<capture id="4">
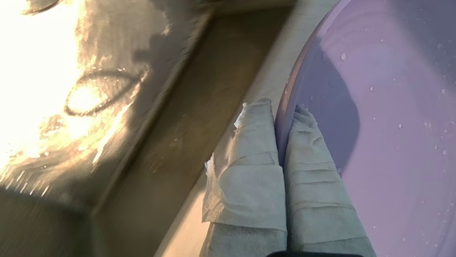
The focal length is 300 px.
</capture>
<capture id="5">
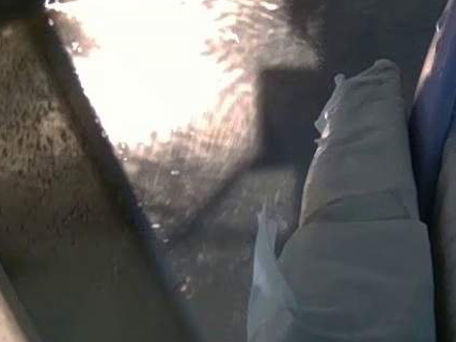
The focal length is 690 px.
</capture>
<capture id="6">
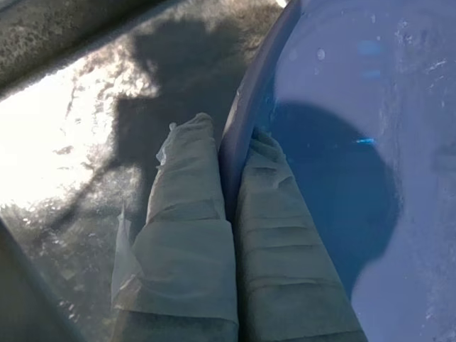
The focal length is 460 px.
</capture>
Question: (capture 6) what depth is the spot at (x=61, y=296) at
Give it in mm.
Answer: The camera is 465 millimeters from the spot at (x=61, y=296).

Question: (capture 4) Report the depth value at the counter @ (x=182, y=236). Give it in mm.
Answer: Roughly 326 millimeters from the viewpoint.

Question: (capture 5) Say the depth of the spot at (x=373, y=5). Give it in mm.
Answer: About 481 millimeters.

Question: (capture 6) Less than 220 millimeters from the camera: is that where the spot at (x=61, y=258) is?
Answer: nope

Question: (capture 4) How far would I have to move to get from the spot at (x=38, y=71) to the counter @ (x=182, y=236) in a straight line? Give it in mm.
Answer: That's roughly 307 millimeters.

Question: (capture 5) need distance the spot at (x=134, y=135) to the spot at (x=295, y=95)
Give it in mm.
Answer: They're about 115 millimeters apart.

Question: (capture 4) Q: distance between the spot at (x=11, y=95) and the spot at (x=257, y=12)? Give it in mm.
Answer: approx 352 millimeters

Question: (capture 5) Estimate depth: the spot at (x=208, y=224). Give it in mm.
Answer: About 505 millimeters.

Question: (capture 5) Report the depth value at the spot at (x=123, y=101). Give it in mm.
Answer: Around 481 millimeters.

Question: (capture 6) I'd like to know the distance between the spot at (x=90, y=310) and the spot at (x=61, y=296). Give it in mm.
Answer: Straight line: 35 millimeters.

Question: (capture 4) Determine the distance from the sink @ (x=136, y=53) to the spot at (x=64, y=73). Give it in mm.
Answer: 105 millimeters

